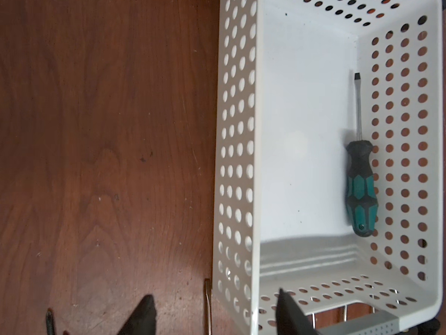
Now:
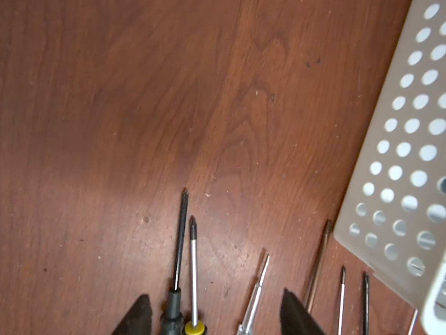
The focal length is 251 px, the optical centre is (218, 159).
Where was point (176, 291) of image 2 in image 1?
out of view
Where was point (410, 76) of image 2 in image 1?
[224, 149]
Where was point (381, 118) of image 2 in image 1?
[218, 183]
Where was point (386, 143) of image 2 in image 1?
[222, 206]
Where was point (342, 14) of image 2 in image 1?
[161, 110]
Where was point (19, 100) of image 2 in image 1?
out of view
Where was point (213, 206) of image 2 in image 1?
[84, 314]
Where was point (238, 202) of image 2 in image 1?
[109, 300]
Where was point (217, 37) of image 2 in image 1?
[45, 166]
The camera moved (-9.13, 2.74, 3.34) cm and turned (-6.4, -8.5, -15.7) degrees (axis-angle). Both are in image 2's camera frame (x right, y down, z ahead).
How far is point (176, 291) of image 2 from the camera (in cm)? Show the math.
In image 1: out of view, so can't triangulate
Depth: about 17.6 cm
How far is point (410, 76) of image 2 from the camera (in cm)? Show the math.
In image 1: (224, 149)
Lens distortion: small, but non-square pixels can throw off triangulation
Depth: about 16.9 cm
